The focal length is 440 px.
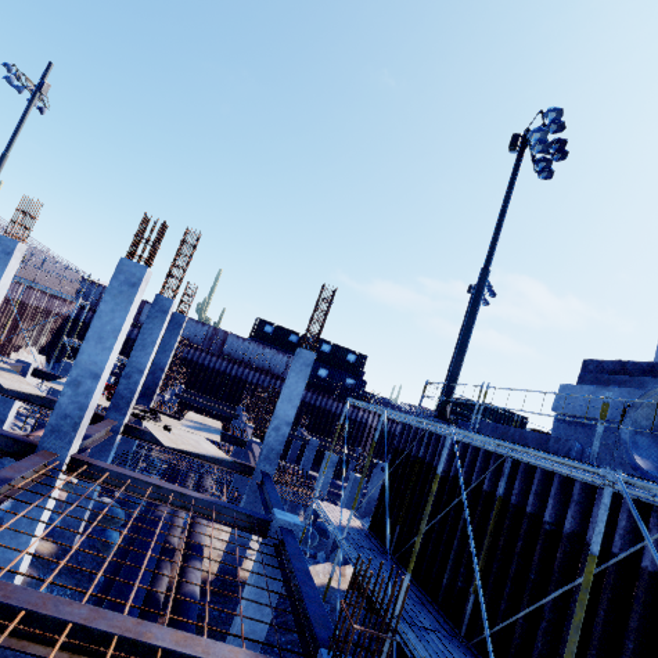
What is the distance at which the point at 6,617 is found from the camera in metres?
4.15

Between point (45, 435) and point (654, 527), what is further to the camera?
point (45, 435)

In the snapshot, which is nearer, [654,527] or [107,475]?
[654,527]

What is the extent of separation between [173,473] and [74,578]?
5.36m

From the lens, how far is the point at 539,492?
30.0ft

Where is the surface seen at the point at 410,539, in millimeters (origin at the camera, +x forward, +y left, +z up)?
(13041, -2262, -5998)

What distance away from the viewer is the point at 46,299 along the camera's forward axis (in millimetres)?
29660

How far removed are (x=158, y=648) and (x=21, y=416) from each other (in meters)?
26.0

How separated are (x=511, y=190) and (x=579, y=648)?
13980 millimetres

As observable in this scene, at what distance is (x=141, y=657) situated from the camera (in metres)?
4.42

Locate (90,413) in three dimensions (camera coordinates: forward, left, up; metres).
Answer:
(9.06, 5.06, -1.77)

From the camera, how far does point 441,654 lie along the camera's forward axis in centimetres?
840

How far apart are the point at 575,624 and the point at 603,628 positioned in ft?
6.80

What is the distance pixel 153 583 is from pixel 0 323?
866 inches

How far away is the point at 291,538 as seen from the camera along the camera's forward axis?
895 cm

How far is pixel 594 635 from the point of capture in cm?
707

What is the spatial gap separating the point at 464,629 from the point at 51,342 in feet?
114

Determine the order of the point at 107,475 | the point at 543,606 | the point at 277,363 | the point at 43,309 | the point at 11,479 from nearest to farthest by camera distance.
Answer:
the point at 11,479 → the point at 543,606 → the point at 107,475 → the point at 43,309 → the point at 277,363

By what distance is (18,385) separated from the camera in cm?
1296

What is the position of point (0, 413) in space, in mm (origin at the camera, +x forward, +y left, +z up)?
(16857, 13148, -3345)

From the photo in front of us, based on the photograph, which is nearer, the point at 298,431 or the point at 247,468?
the point at 247,468

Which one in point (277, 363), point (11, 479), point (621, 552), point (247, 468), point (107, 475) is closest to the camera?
point (11, 479)

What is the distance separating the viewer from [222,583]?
1374cm
